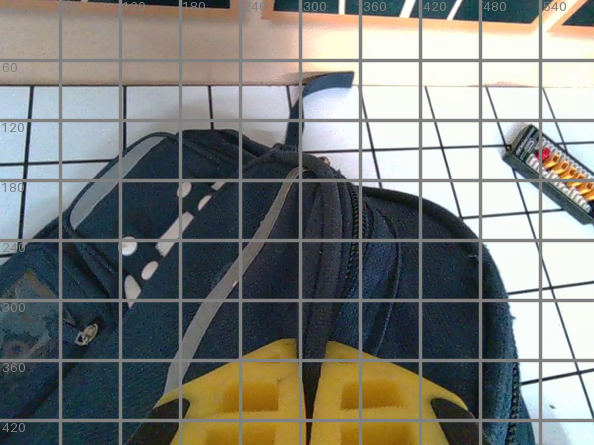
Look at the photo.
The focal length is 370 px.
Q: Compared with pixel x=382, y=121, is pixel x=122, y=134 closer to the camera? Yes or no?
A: yes
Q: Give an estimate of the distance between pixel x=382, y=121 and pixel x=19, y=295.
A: about 43.7 cm
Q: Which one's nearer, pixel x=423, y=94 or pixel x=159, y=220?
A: pixel x=159, y=220
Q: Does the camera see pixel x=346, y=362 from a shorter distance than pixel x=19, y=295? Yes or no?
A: yes
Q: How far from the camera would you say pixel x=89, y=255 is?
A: about 28.0 cm
